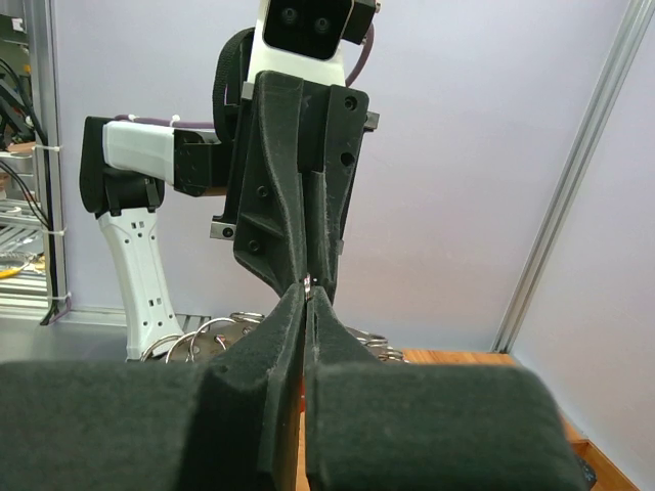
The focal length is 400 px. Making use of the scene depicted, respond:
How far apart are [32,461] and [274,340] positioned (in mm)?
64

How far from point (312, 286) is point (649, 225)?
786 mm

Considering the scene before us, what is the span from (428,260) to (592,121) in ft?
1.435

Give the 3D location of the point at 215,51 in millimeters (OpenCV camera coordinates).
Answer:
(-188, -330, 682)

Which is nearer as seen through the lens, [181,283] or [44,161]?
[44,161]

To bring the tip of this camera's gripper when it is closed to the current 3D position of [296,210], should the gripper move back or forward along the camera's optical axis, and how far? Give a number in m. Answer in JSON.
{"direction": "forward", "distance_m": 0.027}

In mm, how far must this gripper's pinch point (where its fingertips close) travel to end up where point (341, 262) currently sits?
725

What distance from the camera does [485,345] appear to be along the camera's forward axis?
1.019 m

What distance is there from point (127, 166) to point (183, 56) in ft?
1.028

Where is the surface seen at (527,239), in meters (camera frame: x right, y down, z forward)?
(0.471, -0.007, 0.918)

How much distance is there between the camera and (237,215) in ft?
0.697

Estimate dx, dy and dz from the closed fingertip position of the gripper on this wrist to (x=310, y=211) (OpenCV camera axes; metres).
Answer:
(0.000, -0.034, 0.033)

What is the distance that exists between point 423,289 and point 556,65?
0.533 metres

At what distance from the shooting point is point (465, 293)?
94.9cm

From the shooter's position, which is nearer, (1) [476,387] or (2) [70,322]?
(1) [476,387]

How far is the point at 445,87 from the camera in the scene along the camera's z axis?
2.499 ft

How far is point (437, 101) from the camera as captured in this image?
77.0 centimetres

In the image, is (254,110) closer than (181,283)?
Yes

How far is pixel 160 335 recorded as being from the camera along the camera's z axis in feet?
1.719

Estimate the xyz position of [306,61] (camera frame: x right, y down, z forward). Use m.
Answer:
(-0.010, -0.100, 0.218)

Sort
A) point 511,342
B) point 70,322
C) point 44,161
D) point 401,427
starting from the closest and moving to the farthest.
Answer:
point 401,427 < point 44,161 < point 70,322 < point 511,342

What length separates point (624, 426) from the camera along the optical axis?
689 millimetres

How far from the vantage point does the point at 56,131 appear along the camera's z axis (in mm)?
676

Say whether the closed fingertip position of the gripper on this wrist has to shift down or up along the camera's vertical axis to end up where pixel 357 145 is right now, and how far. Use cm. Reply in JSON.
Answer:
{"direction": "up", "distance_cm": 7.0}

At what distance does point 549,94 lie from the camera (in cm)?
79.6

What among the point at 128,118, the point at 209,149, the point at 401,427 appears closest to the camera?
the point at 401,427
